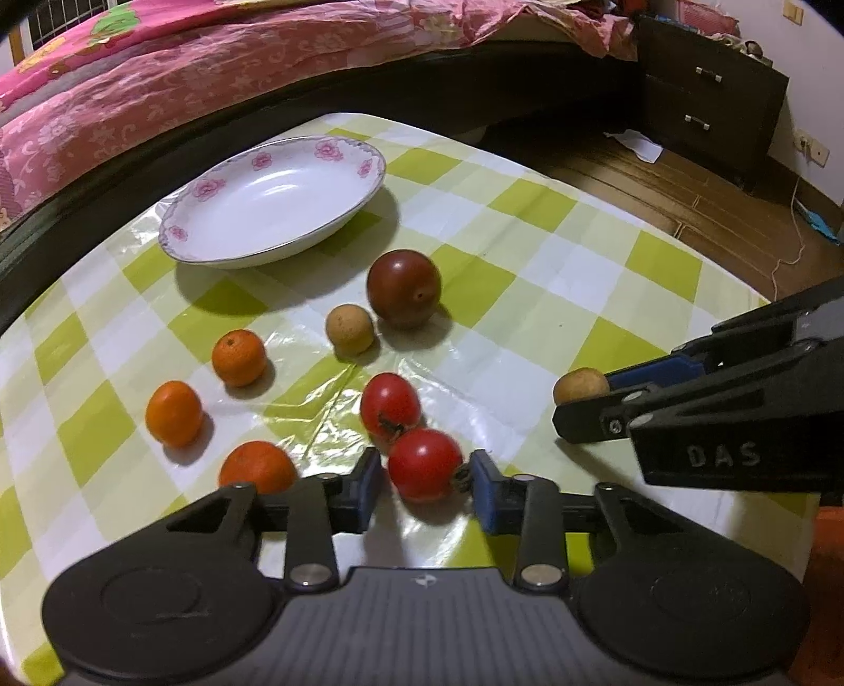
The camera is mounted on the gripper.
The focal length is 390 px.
Query: With respect to the dark plum, is the empty white floral plate at pixel (275, 198) on the right or the left as seen in the photo?
1. right 2. left
Result: 2. left
Query: Does the red tomato at pixel (425, 463) have a width smaller than 4 cm?
1. Yes 2. No
Result: 1. Yes
Query: With the dark drawer chest as reference, choose right or left: where is the dark plum in the image?
1. right 2. left
Result: 2. left
Query: Which way, left or right, should the dark drawer chest be dragged across the image to reach the red tomato at pixel (425, 463)?
1. right 2. left
Result: 2. left
Query: Relative to the photo, should the dark plum be pushed down or up so it arrives at the red tomato at pixel (425, 463)?
1. down 2. up
Result: 1. down
